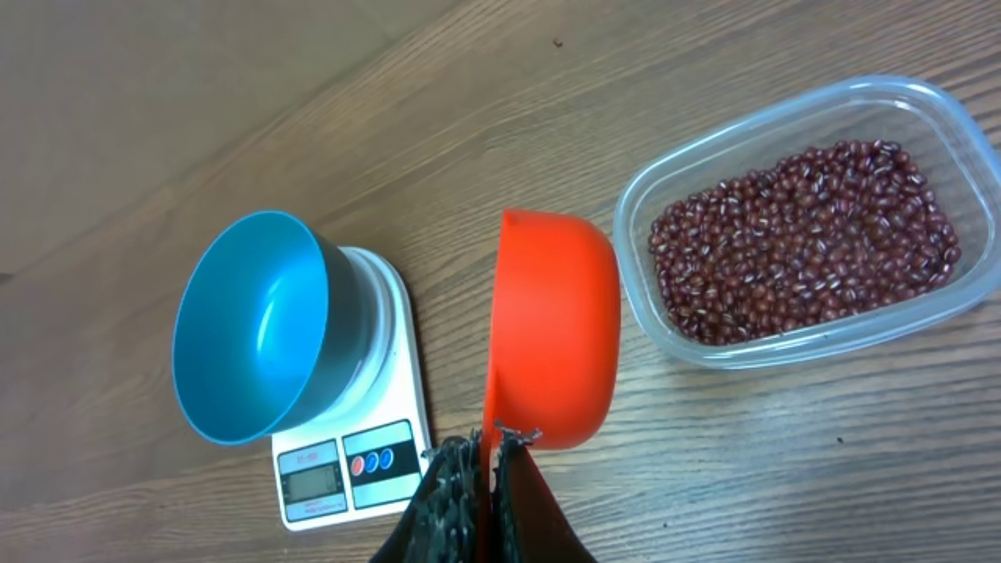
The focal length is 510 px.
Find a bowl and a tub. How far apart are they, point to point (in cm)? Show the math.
Bowl: pixel (251, 319), depth ≈ 43.3 cm
Tub: pixel (923, 108), depth ≈ 22.4 cm
Gap in the image plane ≈ 41.6 cm
Depth gap = 43.3 - 22.4 = 20.9 cm
Straight-line distance = √(gap in the image plane² + depth gap²) = √(41.6² + 20.9²) = 46.6 cm
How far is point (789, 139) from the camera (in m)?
0.262
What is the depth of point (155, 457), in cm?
53.6
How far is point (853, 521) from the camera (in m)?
0.255
